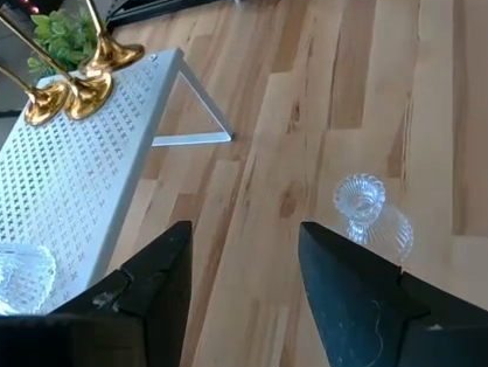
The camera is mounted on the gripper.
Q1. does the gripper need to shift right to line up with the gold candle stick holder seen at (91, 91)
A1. nope

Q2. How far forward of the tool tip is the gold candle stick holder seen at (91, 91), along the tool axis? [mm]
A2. approximately 319 mm

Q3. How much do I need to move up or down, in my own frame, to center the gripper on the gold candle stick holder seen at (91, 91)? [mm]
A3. up 4 mm

